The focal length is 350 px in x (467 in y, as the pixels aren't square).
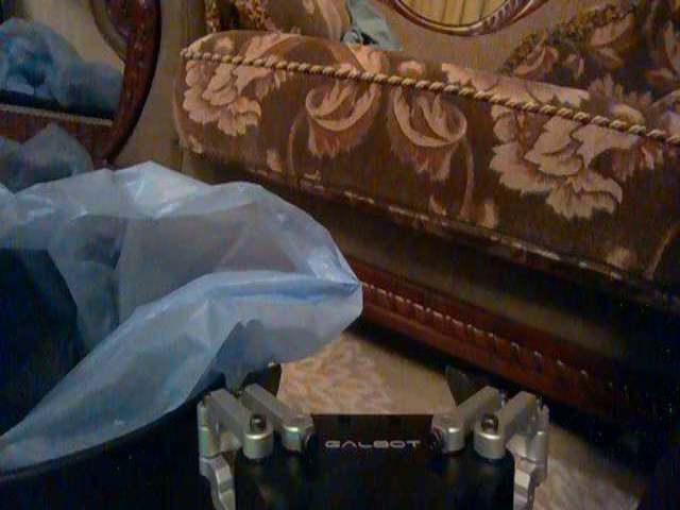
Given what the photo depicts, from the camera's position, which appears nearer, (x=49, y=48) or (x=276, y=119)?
(x=276, y=119)

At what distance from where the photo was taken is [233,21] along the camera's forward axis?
82.3 centimetres

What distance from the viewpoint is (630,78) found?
1003mm

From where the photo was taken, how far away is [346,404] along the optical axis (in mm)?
634

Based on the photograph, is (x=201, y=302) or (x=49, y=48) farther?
(x=49, y=48)

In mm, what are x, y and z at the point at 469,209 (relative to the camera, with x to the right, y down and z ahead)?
(204, -63, 558)

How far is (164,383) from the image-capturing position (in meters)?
0.165

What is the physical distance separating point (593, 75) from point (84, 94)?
1.723 metres

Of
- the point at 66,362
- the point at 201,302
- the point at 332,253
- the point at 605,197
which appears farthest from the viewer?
the point at 605,197

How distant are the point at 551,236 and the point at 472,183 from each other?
13.3 cm

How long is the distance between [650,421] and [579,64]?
0.813m

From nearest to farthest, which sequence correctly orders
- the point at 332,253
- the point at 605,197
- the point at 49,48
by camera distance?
the point at 332,253 → the point at 605,197 → the point at 49,48

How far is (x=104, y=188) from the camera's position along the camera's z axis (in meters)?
0.250

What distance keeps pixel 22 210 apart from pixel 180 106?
1.797 ft

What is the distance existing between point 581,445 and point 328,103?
70.3 cm

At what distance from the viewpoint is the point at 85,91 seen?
1.263 meters

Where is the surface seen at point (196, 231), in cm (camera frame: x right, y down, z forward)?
(-10.6, -1.7, 24.9)

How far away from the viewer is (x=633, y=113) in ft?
1.686

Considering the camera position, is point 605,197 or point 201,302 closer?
point 201,302

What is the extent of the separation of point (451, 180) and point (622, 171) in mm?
239

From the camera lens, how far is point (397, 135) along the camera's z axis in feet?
1.925

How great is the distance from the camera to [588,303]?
60.4 centimetres

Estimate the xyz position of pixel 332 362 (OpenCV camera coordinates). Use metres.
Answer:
(-0.024, 0.162, 0.735)
